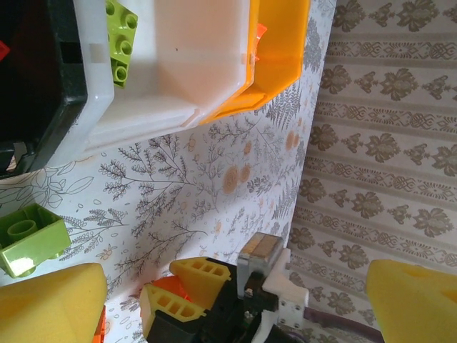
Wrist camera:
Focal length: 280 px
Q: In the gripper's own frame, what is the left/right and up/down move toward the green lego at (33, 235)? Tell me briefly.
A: Shift 10.6 cm left and 2.2 cm down.
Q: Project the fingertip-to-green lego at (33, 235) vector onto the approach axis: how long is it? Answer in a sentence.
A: For the fingertips to be even with the green lego at (33, 235), the arm must advance 4.6 cm.
